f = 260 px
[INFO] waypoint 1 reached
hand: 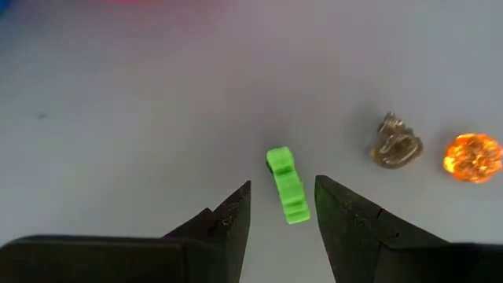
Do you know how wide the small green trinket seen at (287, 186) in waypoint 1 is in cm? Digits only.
1.2
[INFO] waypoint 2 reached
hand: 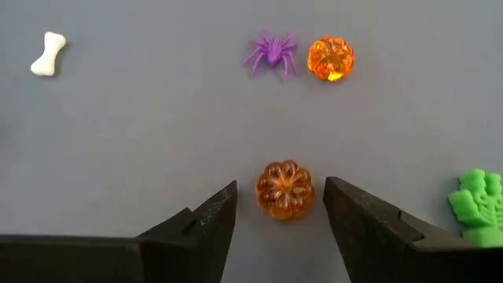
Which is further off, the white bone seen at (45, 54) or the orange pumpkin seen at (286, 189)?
white bone
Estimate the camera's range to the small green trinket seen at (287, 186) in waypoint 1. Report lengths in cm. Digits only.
11.4
